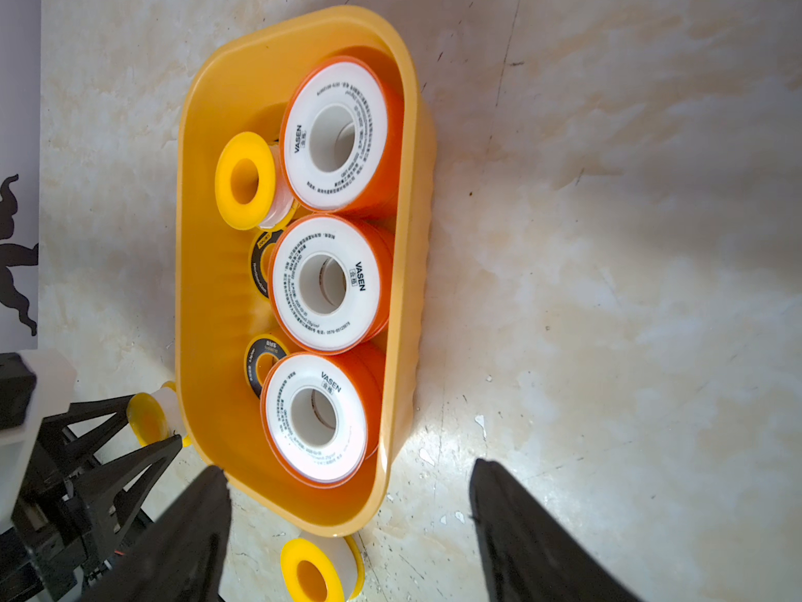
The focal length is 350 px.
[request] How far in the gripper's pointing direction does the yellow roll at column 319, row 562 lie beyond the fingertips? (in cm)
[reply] 7 centimetres.
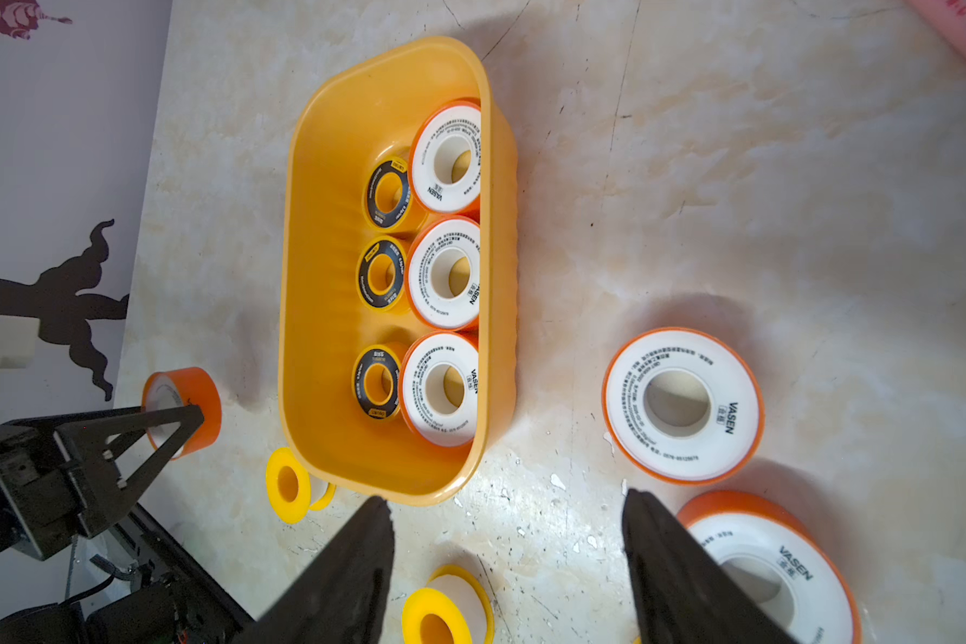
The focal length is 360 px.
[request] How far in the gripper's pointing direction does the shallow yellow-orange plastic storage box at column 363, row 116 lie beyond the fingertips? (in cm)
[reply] 24 centimetres.
